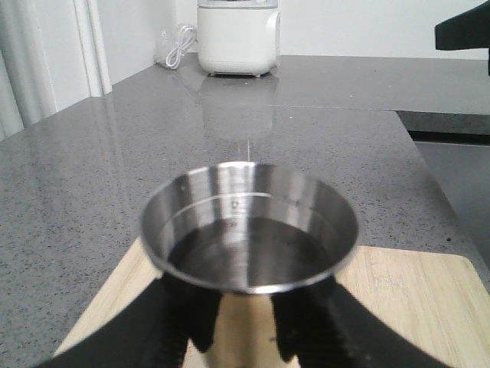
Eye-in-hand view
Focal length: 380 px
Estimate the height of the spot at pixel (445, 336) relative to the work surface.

About 20 millimeters.

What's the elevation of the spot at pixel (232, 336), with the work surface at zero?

About 155 millimeters.

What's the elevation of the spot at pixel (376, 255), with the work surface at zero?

About 19 millimeters.

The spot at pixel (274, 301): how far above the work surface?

About 167 millimeters.

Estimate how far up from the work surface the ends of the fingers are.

About 139 millimeters.

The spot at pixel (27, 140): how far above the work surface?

About 0 millimeters.

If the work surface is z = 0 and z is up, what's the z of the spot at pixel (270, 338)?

About 154 millimeters.

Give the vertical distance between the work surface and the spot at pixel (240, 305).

About 167 millimeters.

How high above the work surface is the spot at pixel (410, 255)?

About 20 millimeters.

